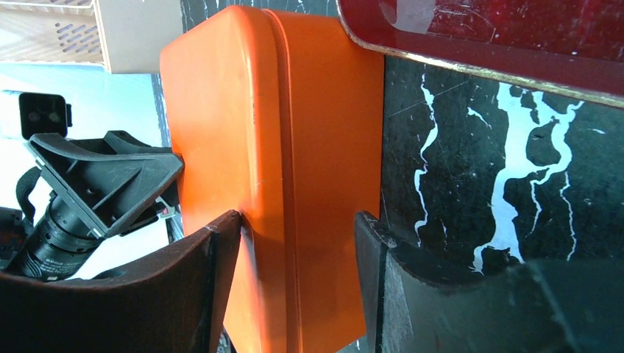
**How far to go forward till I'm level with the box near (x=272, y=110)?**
0.017m

